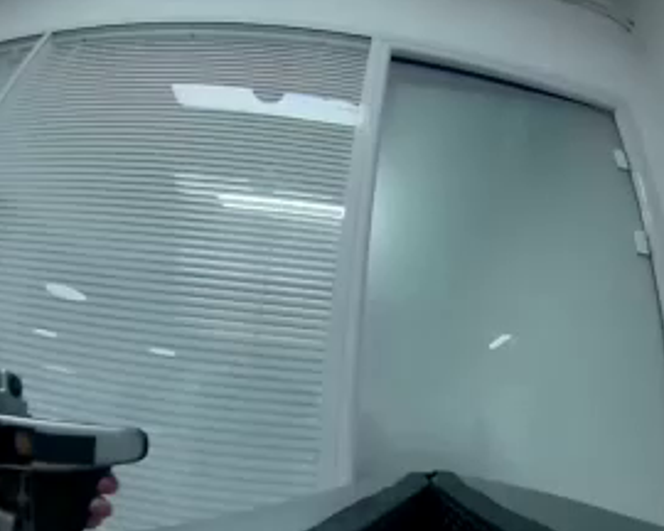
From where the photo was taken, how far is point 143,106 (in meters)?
1.043

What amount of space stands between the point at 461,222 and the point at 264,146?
560 millimetres

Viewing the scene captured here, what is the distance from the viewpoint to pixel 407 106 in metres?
1.133

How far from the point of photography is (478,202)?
0.979 m

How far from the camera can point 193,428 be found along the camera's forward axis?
2.311ft

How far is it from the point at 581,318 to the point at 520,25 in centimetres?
123.7

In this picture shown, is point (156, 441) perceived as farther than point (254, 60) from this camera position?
No

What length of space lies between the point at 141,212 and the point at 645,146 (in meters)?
1.614

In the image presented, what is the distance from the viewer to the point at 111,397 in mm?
729

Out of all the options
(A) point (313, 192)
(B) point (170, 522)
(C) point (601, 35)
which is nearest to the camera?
(B) point (170, 522)

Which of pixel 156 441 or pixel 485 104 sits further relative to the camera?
pixel 485 104

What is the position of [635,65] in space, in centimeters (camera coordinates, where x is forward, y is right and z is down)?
(124.9, 133.6, -98.0)

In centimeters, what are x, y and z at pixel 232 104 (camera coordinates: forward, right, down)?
(104.5, -29.3, -45.7)

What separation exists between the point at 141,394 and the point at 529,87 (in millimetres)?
1509

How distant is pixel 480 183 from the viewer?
1009mm

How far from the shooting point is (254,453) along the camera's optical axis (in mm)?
683

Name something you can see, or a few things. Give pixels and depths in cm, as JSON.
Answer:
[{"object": "door", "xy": [510, 310], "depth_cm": 84.5}]

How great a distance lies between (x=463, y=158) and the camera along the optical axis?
104.5 centimetres
